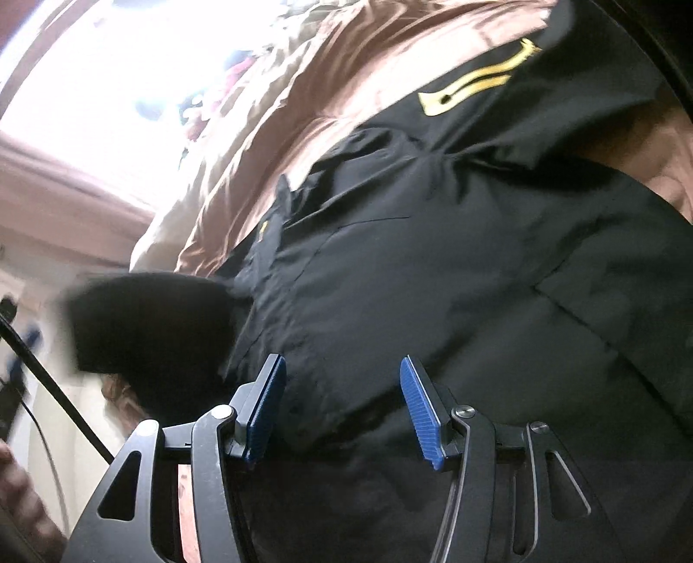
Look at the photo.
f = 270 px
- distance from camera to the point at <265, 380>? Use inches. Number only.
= 3.7
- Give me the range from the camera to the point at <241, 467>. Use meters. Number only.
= 0.060
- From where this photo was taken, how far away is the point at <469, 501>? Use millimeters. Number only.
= 38
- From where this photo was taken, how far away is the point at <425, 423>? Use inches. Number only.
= 2.9
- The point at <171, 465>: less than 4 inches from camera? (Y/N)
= Y
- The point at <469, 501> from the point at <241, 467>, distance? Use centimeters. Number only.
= 6.0
